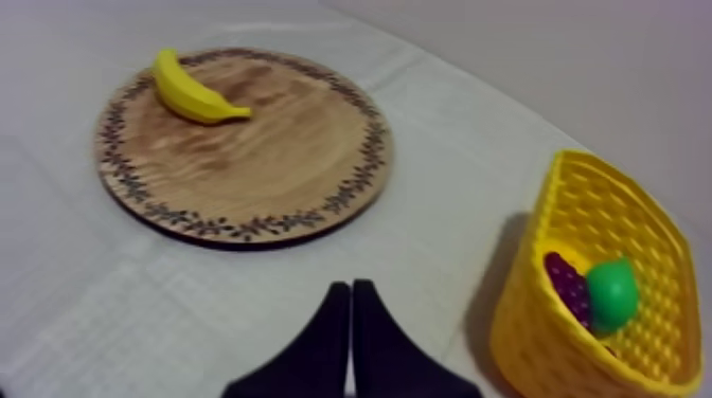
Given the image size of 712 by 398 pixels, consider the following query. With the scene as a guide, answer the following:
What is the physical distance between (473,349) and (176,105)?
1.152 feet

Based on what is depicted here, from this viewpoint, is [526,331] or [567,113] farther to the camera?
[567,113]

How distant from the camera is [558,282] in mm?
305

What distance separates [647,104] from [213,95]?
58.6cm

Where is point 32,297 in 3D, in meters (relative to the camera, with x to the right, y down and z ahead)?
(-0.242, 0.070, 0.218)

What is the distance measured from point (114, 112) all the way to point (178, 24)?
0.228 metres

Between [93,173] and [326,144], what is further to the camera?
[326,144]

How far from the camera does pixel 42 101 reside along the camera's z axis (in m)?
0.345

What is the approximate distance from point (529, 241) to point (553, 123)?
1.324ft

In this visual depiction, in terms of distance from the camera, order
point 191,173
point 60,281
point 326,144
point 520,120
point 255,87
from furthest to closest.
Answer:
point 520,120, point 255,87, point 326,144, point 191,173, point 60,281

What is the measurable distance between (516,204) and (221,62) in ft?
1.246

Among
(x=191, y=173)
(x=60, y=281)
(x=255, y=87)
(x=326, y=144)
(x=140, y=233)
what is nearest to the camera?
(x=60, y=281)

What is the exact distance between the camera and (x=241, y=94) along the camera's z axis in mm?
431

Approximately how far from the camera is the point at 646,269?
34.6 centimetres

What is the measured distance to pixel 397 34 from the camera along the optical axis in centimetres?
64.1

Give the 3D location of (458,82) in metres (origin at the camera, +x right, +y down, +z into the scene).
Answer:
(0.135, -0.176, 0.584)

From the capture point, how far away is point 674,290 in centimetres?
30.0

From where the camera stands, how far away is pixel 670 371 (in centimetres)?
24.3

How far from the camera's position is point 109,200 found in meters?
0.295

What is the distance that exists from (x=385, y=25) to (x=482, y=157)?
31.5cm

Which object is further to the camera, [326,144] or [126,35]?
[126,35]

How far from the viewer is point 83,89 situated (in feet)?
1.228

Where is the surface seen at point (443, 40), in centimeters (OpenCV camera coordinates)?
(12.1, -25.4, 61.3)
